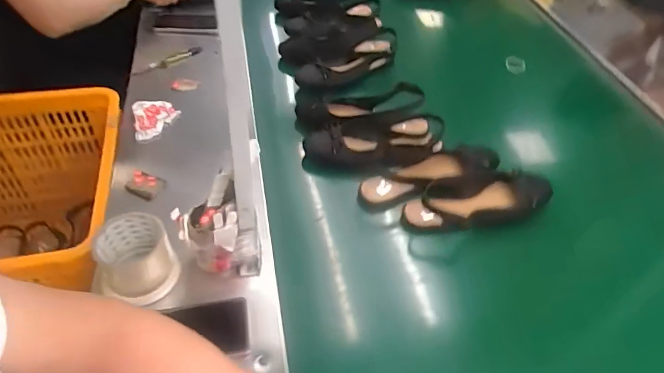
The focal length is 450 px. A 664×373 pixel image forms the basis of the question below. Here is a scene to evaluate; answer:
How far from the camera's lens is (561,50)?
1.404 metres

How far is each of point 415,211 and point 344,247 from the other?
68.8cm

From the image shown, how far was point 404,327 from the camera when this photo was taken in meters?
1.400

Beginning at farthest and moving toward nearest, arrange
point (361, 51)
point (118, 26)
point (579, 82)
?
1. point (579, 82)
2. point (118, 26)
3. point (361, 51)

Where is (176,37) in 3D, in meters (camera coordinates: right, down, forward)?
(-0.398, -0.382, 1.158)

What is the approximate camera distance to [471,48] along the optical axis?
1.558 meters

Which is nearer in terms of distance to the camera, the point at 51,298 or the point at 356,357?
the point at 51,298

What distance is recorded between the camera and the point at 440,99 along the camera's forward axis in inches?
68.04

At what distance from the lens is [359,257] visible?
140.2cm

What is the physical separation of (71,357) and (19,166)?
856 mm

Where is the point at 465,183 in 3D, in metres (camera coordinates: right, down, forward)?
(0.233, -0.006, 0.789)

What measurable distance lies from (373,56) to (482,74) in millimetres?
710

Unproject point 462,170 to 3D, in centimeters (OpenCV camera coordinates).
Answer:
(23.4, -2.9, 81.1)

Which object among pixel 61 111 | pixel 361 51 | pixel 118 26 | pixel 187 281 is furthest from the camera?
pixel 118 26

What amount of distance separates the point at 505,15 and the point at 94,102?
4.013 ft

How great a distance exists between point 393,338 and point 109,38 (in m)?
1.201

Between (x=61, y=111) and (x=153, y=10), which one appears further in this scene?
(x=153, y=10)

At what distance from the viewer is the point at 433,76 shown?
1.687 m

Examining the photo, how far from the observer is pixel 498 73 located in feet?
5.196

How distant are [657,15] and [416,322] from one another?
3.776ft

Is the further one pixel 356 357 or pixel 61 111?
pixel 356 357

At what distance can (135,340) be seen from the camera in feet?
1.211

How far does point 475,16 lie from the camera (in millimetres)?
1483
